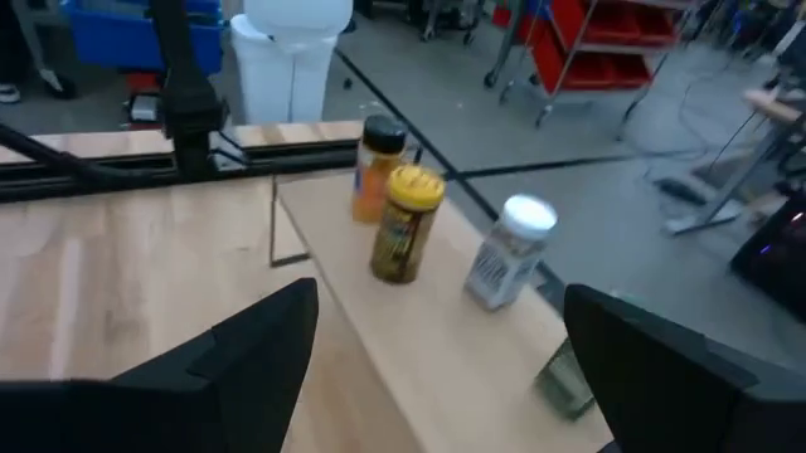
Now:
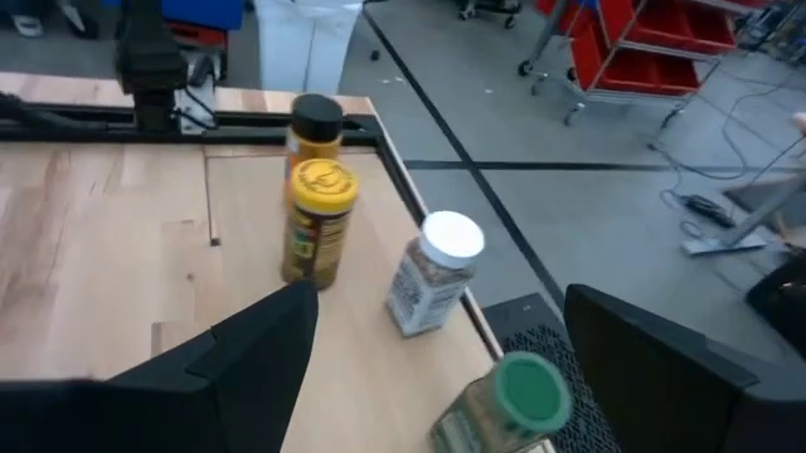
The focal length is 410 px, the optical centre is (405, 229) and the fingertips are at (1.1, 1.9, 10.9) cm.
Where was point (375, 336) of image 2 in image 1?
[463, 313]
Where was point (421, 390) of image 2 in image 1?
[517, 351]
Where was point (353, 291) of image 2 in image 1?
[437, 278]
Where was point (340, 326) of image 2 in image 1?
[432, 308]
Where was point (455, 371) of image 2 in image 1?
[541, 334]
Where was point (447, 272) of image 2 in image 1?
[527, 245]
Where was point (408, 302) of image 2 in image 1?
[494, 277]
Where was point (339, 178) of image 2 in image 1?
[429, 178]
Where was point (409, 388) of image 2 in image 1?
[507, 351]
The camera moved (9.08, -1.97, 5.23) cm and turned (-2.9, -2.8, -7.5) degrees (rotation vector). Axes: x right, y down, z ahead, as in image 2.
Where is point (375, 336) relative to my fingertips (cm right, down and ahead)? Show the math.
In image 1: (463, 313)
Lens distortion: small
With the camera's turn undone = (463, 313) rotated by (2.9, 2.8, 7.5) degrees = (473, 300)
Disparity in x = 473 − 375 = 98 px
Pixels from centre = 473 − 405 = 68 px
Depth = (focal length × move right − pixels from centre × move ahead) / disparity = (410 × 9.08 − 68 × 5.23) / 98 = (3722.8 − 355.64) / 98 = 3367.16 / 98 = 34.4 cm
Right of the camera = (x − centre x) × depth / focal length = (375 − 405) × 34.4 / 410 = -2.5 cm
Down from the camera = (y − centre y) × depth / focal length = (336 − 229) × 34.4 / 410 = 9.0 cm
From the fingertips = (right, down, depth) − fingertips = (-2.5, 9.0, 34.4) − (1.1, 1.9, 10.9) = (-3.6, 7.1, 23.5) cm
Between the fingers? no
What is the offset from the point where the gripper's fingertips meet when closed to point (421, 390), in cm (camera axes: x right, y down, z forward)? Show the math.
In image 1: (517, 351)
Lens distortion: small
With the camera's turn undone = (517, 351) rotated by (2.9, 2.8, 7.5) degrees = (521, 345)
Disparity in x = 521 − 421 = 100 px
Pixels from centre = 521 − 405 = 116 px
Depth = (focal length × move right − pixels from centre × move ahead) / disparity = (410 × 9.08 − 116 × 5.23) / 100 = (3722.8 − 606.68) / 100 = 3116.12 / 100 = 31.2 cm
Right of the camera = (x − centre x) × depth / focal length = (421 − 405) × 31.2 / 410 = 1.2 cm
Down from the camera = (y − centre y) × depth / focal length = (390 − 229) × 31.2 / 410 = 12.3 cm
From the fingertips = (right, down, depth) − fingertips = (1.2, 12.3, 31.2) − (1.1, 1.9, 10.9) = (0.1, 10.4, 20.3) cm
Between the fingers? no
